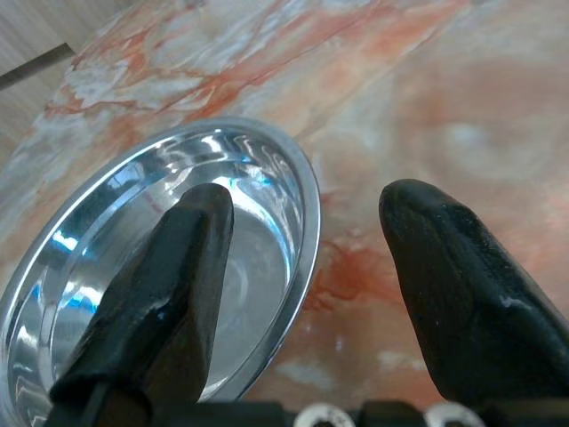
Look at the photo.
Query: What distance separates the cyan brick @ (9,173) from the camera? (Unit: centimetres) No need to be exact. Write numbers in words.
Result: Cyan brick not found
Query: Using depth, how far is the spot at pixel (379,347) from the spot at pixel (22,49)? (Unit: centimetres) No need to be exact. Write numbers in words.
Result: Eighty-nine centimetres
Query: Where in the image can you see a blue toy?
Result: Not in frame
